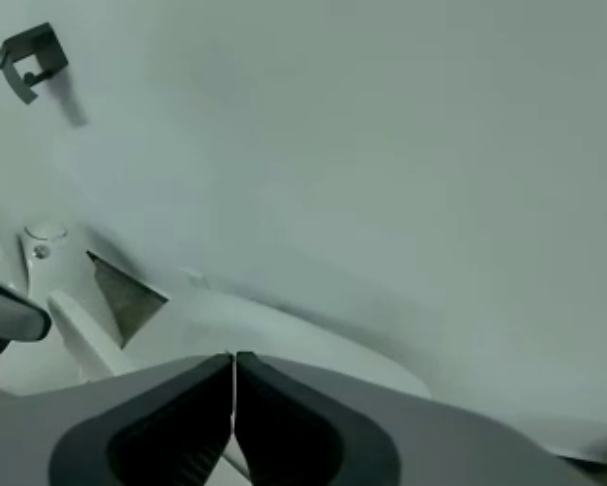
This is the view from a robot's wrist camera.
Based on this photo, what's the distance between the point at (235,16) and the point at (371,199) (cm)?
25.4 centimetres

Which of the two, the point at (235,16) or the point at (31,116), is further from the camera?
the point at (31,116)

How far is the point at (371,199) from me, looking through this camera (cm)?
34.0 centimetres

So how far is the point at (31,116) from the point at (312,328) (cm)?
111.8 centimetres

